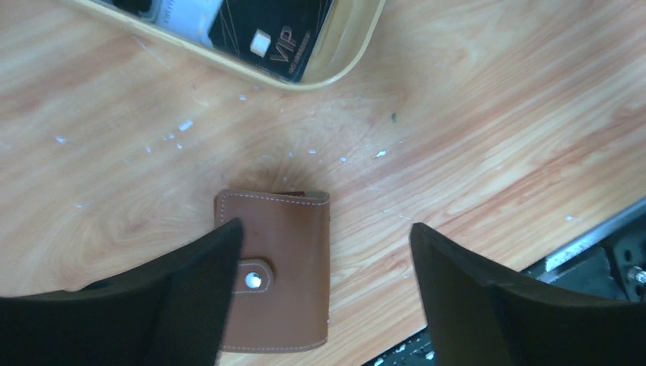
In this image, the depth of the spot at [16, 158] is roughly 18.7 centimeters.
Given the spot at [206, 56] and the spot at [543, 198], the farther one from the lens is the spot at [543, 198].
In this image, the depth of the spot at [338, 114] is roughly 21.4 centimeters.
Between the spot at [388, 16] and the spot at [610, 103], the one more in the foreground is the spot at [388, 16].
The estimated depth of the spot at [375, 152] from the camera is 22.2 centimeters.
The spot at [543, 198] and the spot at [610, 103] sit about 8.7 centimeters from each other.
